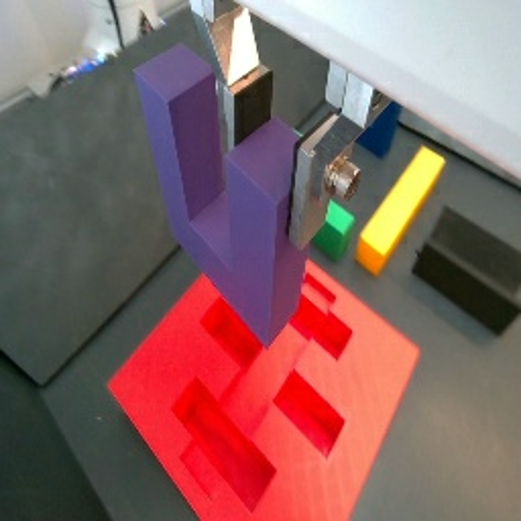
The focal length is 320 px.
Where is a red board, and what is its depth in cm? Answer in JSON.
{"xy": [357, 438], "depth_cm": 29.3}
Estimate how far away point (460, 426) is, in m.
0.347
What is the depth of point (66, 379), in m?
0.378
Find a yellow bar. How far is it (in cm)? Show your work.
Location: (401, 208)
Endpoints: (362, 265), (433, 152)
Span in the image = √((433 - 362)² + (265 - 152)²) = 133 px
Actual span ≈ 20.2 cm
Distance from the camera = focal length · actual span / span in the image = 320 · 20.2 / 133 = 48.6 cm
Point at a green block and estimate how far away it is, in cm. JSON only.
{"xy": [336, 224], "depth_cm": 42.8}
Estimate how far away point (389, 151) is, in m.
0.571
